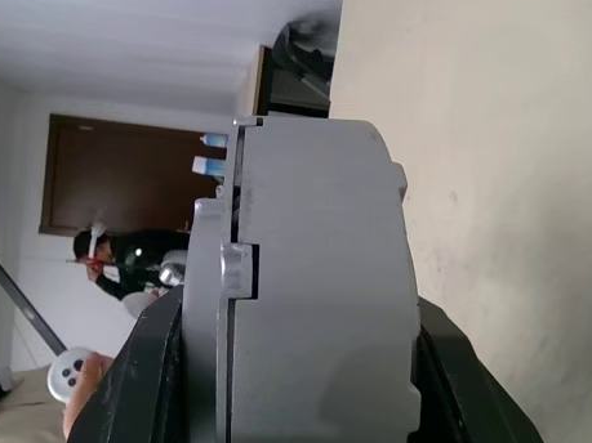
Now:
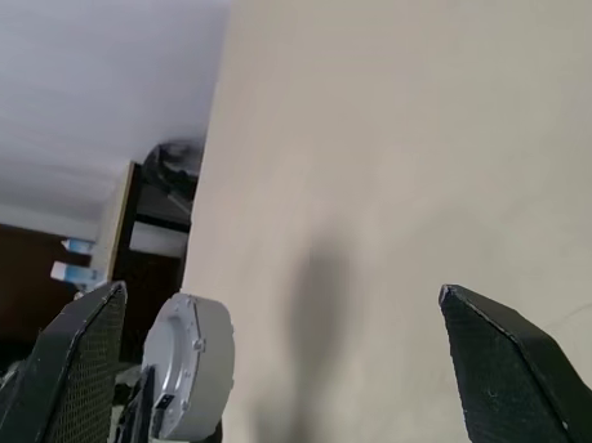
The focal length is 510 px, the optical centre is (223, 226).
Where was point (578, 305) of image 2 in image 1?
out of view
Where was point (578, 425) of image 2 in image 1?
on the gripper
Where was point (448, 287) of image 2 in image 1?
on the gripper
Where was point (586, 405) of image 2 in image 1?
on the gripper
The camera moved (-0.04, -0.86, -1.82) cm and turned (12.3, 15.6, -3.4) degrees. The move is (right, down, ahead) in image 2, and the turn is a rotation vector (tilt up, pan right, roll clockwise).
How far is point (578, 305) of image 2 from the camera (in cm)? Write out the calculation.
Match in image 1: out of view, so can't triangulate
Estimated depth ≈ 17.6 cm
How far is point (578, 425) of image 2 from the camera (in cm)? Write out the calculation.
Match in image 1: it moves with the camera, so can't triangulate
Estimated depth ≈ 6.5 cm
